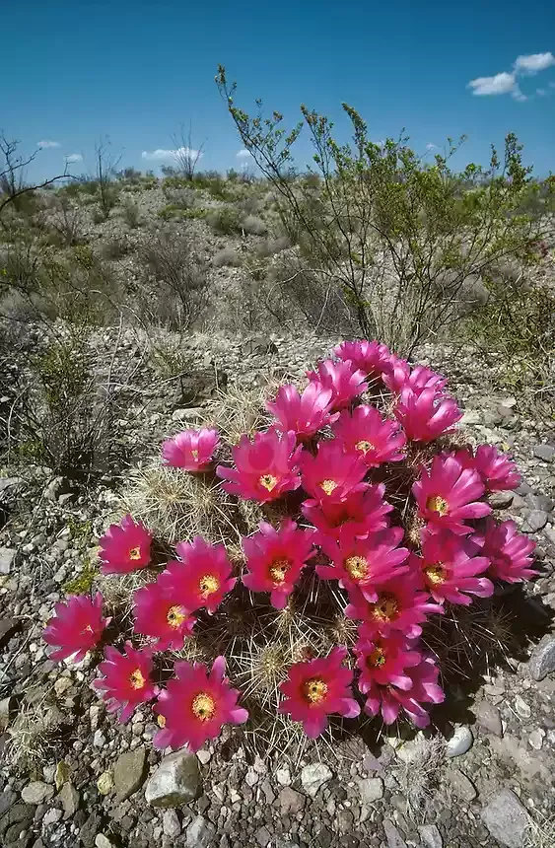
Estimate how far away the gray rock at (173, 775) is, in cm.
48.1
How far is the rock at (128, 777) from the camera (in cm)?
50.1
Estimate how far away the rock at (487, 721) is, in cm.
52.1
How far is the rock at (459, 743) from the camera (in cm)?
50.0
